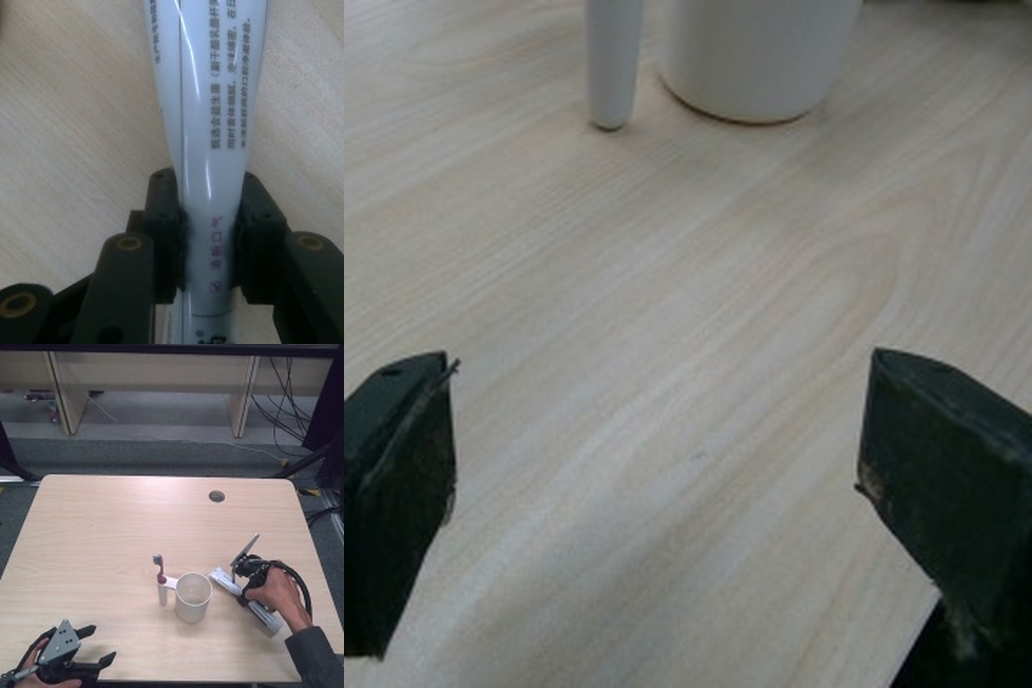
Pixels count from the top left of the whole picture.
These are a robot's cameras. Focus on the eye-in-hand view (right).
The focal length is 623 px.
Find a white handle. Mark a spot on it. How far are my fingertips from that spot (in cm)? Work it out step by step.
Where the fingertips would meet: pixel (667, 379), depth ≈ 11.2 cm
White handle: pixel (611, 64), depth ≈ 21.2 cm
Ahead = object depth - fingertip depth = 21.2 - 11.2 = 10.0 cm
Right of the fingertips ≈ -0.9 cm
Down from the fingertips ≈ -10.2 cm
Total distance = √(ahead² + right² + down²) = √(10.0² + (-0.9)² + (-10.2)²) = 14.3 cm
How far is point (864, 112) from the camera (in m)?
0.25
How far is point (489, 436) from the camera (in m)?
0.15
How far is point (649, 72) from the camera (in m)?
0.26
